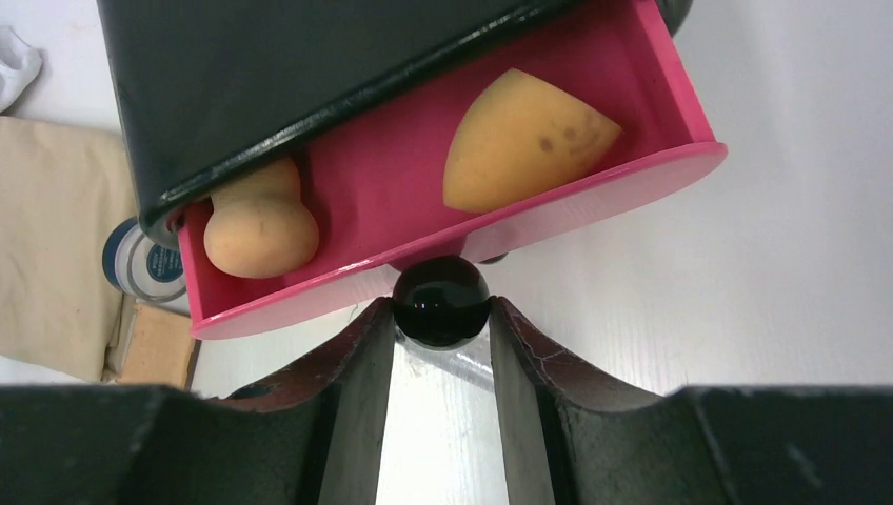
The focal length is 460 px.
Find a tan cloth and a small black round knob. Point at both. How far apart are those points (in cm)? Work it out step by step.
Tan cloth: pixel (66, 192), depth ≈ 38.3 cm
Small black round knob: pixel (441, 295), depth ≈ 13.0 cm
Gap in the image plane ≈ 32.7 cm
Depth gap = 38.3 − 13.0 = 25.3 cm
Total distance = √(gap in the image plane² + depth gap²) = √(32.7² + 25.3²) = 41.3 cm
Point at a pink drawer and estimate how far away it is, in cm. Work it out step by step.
Location: (602, 52)
Edge pixels: (193, 313), (683, 71)
Apparent size = √((683 − 193)² + (313 − 71)²) = 547 px
Actual size ≈ 16.9 cm
Distance from the camera = focal length × actual size ÷ apparent size = 460 × 16.9 ÷ 547 = 14.2 cm
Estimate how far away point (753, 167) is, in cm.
25.8
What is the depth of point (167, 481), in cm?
3.4
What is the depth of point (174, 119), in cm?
14.5
